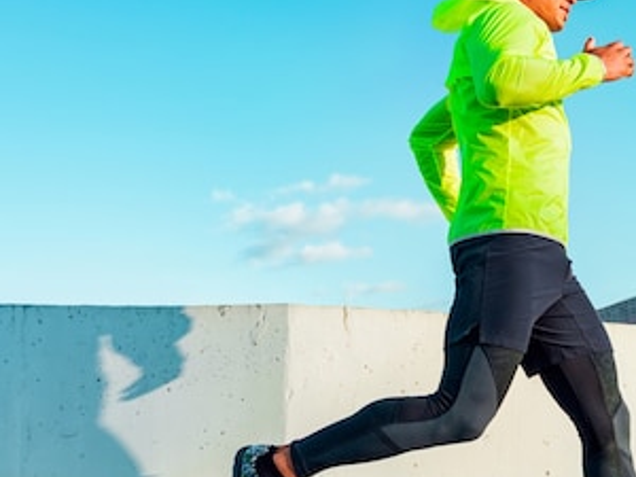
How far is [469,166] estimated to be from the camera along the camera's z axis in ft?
8.20

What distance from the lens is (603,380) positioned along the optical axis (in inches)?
94.3

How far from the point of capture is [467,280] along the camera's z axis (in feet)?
7.74

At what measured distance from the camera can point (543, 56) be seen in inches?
93.6

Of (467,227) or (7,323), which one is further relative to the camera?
(7,323)

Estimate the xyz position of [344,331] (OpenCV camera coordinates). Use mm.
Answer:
(135, 468, 3892)

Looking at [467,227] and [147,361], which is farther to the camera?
[147,361]

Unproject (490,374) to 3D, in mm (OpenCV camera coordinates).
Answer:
(503, 394, 2253)

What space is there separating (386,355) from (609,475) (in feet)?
5.32

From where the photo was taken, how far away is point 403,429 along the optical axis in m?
2.26

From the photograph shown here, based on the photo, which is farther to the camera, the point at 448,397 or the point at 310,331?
the point at 310,331

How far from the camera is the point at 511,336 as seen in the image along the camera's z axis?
2250 millimetres

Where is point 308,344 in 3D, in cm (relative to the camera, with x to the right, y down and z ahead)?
(-5, 53, 386)

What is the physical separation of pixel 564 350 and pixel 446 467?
1.57 meters

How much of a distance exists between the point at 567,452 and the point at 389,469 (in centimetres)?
90

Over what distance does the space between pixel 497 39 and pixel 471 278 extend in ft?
2.38

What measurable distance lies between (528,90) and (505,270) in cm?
53

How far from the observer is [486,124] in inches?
97.5

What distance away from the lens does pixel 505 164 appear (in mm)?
2408

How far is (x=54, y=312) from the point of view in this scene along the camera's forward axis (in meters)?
4.29

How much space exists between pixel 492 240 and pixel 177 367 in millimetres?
2168
